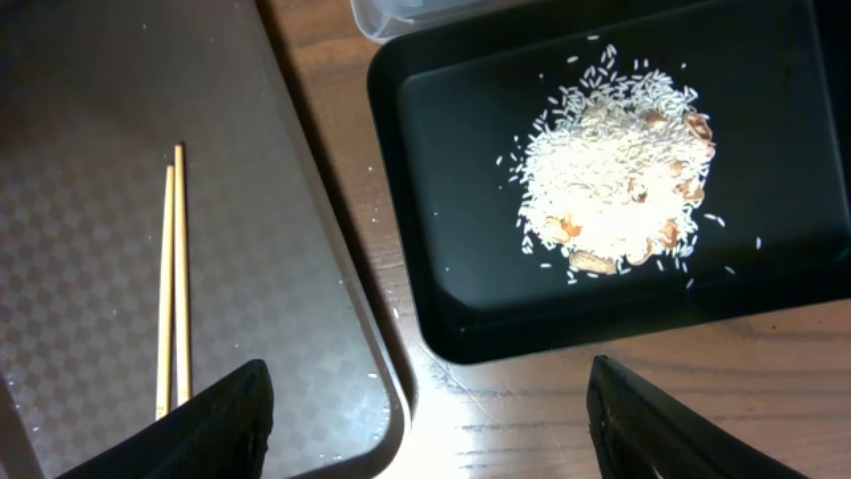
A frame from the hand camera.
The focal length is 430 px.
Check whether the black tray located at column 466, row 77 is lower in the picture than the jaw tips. no
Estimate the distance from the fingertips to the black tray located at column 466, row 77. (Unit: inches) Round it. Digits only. 9
